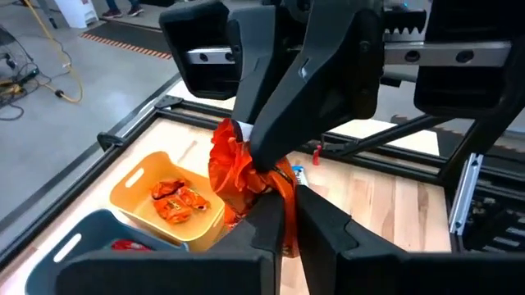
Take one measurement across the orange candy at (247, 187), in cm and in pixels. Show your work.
Physical span ≈ 3.1 cm
Edge pixels: (212, 189), (294, 186)
Apparent span = sqrt((294 - 212)^2 + (189 - 186)^2) = 82 px
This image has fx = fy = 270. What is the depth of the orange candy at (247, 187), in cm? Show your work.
Distance from the camera = focal length * physical span / apparent span = 270 * 3.1 / 82 = 10.2 cm
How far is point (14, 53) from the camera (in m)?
2.88
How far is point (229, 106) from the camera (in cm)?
76.0
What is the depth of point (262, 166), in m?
0.10
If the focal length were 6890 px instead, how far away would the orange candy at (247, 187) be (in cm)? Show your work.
Distance from the camera = focal length * physical span / apparent span = 6890 * 3.1 / 82 = 260.5 cm
